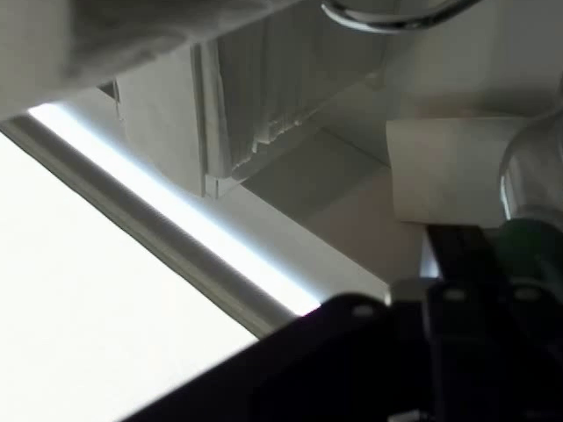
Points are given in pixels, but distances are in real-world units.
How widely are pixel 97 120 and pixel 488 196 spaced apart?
0.398 meters

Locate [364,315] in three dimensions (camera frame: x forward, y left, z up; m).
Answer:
(0.117, -0.015, -0.019)

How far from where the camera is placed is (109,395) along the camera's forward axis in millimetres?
536

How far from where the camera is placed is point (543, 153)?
194mm

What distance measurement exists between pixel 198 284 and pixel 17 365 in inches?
6.31

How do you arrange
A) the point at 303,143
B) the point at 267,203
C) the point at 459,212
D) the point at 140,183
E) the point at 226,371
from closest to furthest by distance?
the point at 226,371
the point at 459,212
the point at 267,203
the point at 303,143
the point at 140,183

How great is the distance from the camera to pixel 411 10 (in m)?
0.451

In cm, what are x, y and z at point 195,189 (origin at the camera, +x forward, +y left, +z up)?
(41.3, 5.4, 1.4)

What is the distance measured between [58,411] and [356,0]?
1.271 feet

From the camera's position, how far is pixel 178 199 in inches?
24.46

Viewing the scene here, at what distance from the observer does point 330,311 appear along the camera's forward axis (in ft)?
0.392

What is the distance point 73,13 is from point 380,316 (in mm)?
71

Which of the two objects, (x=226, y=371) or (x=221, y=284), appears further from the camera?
(x=221, y=284)

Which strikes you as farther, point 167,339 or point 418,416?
point 167,339

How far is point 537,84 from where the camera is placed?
0.415 metres

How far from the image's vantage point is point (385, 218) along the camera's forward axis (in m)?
0.513

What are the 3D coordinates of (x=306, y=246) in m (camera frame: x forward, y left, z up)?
(0.521, -0.020, -0.029)

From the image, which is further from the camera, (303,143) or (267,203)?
(303,143)

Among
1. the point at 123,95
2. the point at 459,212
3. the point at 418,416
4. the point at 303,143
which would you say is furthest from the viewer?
the point at 303,143

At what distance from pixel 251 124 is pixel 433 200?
0.543 feet

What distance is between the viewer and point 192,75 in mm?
343

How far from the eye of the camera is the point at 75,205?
0.671 meters

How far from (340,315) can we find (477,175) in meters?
0.365
